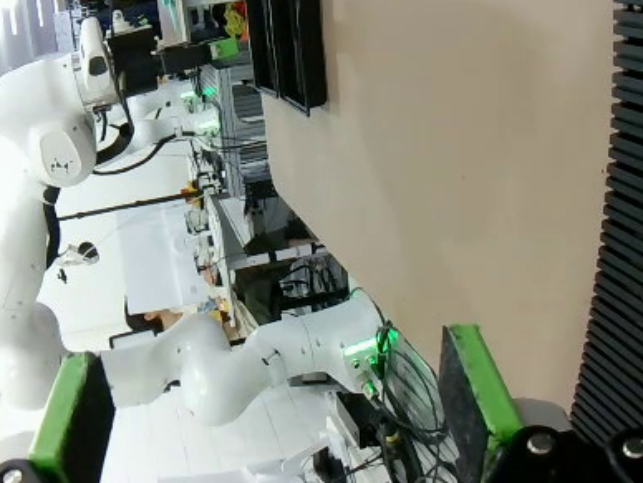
Query: Tell me whether the surface at <338, 339> is closer to the camera than the surface at <448, 9>.
Result: no
Query: What is the distance between the surface at <199, 140> and the surface at <584, 324>, measured point to point? [centimeters] Reply in plain English.
Result: Taking depth into account, the surface at <199, 140> and the surface at <584, 324> are 253.1 centimeters apart.
Query: Please identify which of the surface at <502, 97> and the surface at <199, 140> is nearest the camera. Reply in plain English.
Result: Between the surface at <502, 97> and the surface at <199, 140>, the lens is nearest to the surface at <502, 97>.
Query: is the surface at <343, 430> behind the surface at <347, 357> depth-wise
Result: yes
